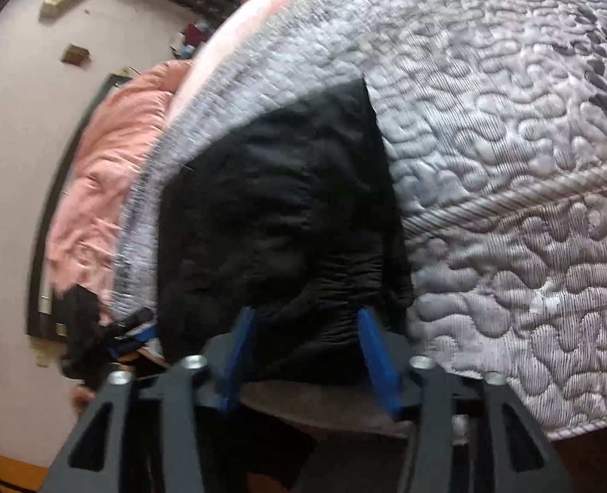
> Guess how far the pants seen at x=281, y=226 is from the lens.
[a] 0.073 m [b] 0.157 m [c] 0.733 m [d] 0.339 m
[b]
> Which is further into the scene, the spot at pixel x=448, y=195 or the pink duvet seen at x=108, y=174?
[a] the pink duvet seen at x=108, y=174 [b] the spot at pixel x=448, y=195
[a]
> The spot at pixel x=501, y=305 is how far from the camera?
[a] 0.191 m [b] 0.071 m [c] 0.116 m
[c]
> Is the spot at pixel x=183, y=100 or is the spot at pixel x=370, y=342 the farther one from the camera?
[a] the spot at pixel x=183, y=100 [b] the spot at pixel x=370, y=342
[a]
